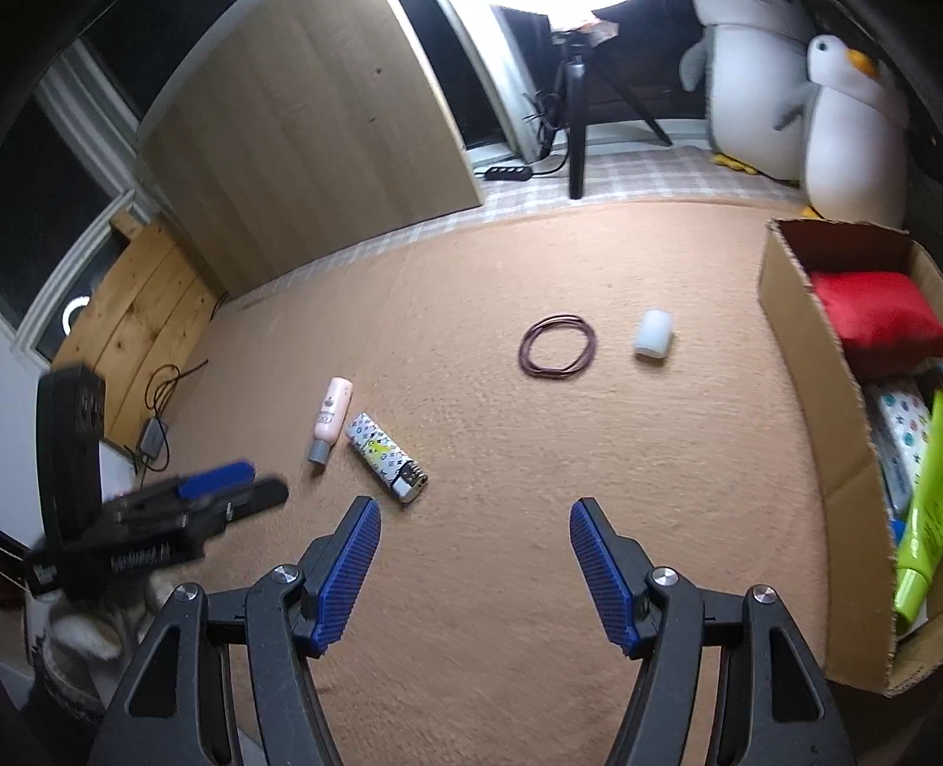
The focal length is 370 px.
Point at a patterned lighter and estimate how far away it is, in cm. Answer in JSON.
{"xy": [386, 457], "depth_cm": 23.4}
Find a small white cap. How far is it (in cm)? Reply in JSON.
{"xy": [653, 333], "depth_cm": 19.9}
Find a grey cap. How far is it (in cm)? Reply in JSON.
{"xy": [319, 452], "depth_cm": 25.9}
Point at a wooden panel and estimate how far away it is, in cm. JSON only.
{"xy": [307, 136], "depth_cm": 32.8}
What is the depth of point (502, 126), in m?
0.380
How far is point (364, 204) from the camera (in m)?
0.403
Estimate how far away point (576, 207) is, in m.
0.308
